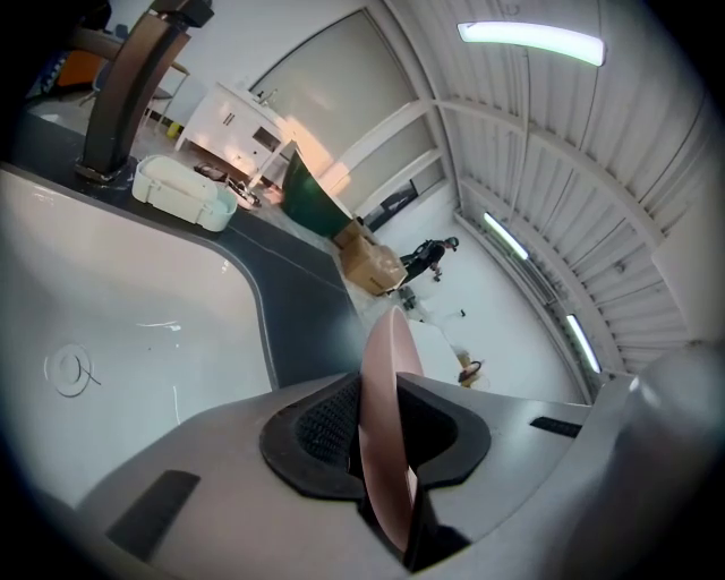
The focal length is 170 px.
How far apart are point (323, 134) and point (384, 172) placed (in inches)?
50.14

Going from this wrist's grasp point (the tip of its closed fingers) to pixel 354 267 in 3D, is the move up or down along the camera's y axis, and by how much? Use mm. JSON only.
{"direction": "up", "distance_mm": 328}

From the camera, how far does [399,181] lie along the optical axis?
9.388 feet

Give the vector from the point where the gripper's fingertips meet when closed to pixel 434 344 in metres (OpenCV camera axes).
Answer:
(0.662, 0.517, 1.526)

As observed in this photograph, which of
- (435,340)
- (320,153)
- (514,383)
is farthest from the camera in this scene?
(514,383)

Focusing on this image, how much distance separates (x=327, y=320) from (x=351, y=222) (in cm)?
252.9

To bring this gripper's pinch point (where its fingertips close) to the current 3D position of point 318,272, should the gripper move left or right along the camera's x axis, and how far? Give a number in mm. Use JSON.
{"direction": "left", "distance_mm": 98}

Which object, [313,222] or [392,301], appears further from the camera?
[392,301]

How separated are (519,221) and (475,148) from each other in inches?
57.54

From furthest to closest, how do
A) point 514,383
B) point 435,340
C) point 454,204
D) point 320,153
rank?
point 454,204 → point 514,383 → point 320,153 → point 435,340

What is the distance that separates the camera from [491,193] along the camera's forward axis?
8.704 feet

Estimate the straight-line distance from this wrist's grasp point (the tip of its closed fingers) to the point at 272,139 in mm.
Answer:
2158

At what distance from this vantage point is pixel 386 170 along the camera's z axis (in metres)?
2.726

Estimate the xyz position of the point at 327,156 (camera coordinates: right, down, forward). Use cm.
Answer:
(-59.4, -195.3, 215.1)

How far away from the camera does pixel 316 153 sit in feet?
6.700

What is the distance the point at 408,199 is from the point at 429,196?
1.597ft

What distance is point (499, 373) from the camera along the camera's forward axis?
10.197 ft

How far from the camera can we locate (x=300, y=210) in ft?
6.375

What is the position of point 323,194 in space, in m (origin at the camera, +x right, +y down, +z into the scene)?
(-0.527, -1.117, 1.853)

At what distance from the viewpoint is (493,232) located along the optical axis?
3.599 metres

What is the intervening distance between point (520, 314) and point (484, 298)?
3.060 ft

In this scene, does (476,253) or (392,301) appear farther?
(476,253)

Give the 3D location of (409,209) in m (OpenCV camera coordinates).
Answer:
(0.928, -1.793, 3.614)

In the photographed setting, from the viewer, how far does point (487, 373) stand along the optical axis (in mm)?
3230

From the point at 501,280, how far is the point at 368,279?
132.34 inches

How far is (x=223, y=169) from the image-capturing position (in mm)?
1258

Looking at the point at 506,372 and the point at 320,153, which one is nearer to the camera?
the point at 320,153
